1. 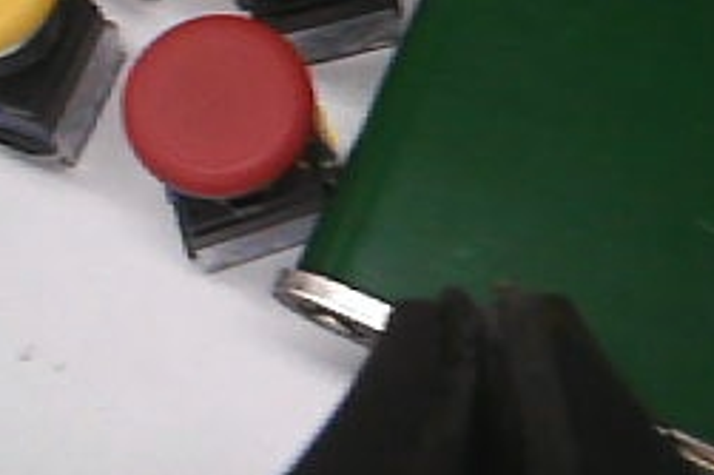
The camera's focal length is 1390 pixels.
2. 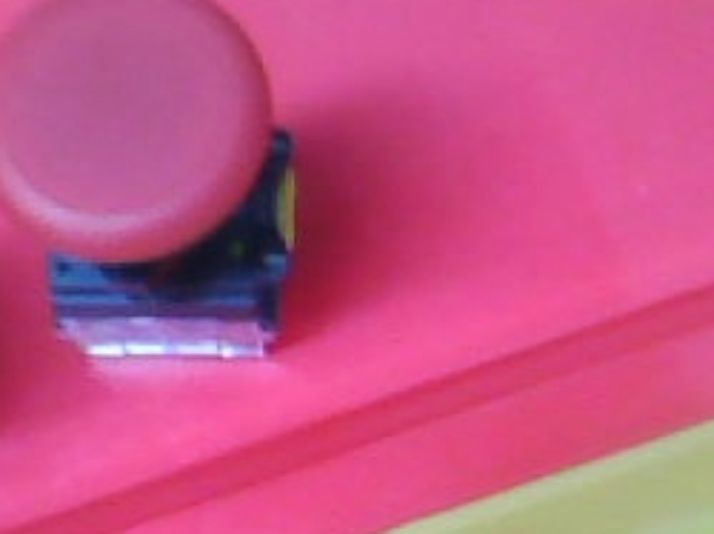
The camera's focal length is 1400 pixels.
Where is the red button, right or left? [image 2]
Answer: left
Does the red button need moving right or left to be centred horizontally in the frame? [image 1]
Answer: right
